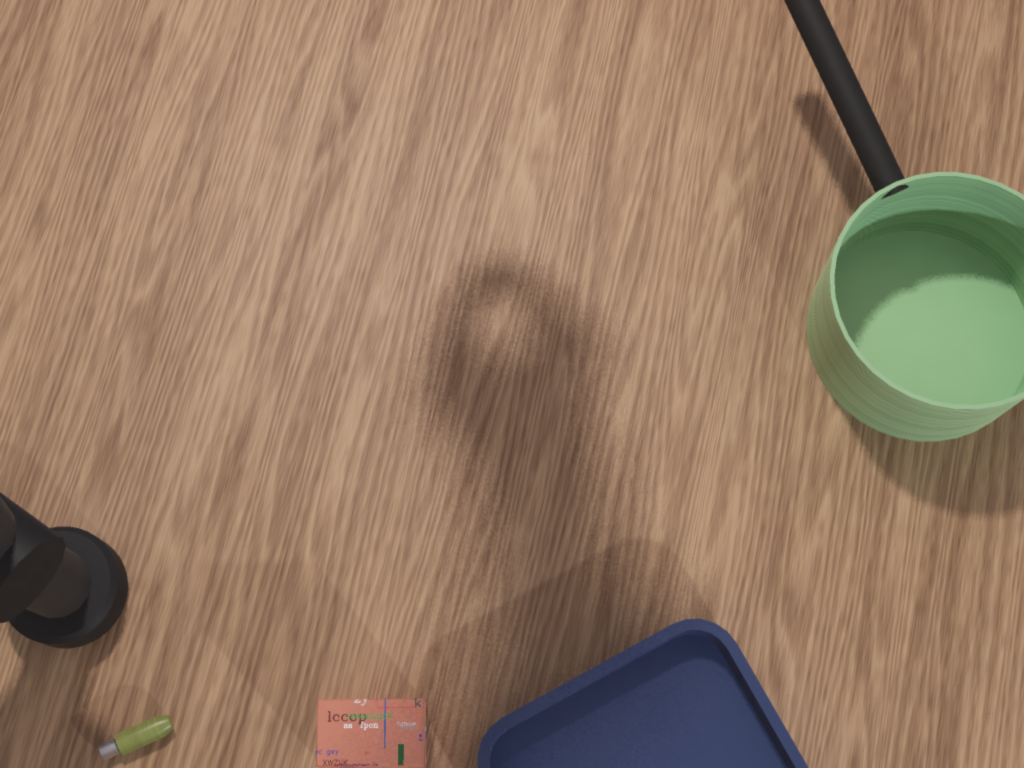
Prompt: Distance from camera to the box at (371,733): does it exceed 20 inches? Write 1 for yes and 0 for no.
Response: 1

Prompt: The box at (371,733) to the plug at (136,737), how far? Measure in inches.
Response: Approximately 6 inches.

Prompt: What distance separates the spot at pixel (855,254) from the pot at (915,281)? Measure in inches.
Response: Approximately 2 inches.

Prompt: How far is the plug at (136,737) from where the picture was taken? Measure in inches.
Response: Approximately 38 inches.

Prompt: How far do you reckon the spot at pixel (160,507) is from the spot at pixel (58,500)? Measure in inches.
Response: Approximately 3 inches.

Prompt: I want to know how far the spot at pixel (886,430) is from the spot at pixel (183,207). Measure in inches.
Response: Approximately 21 inches.

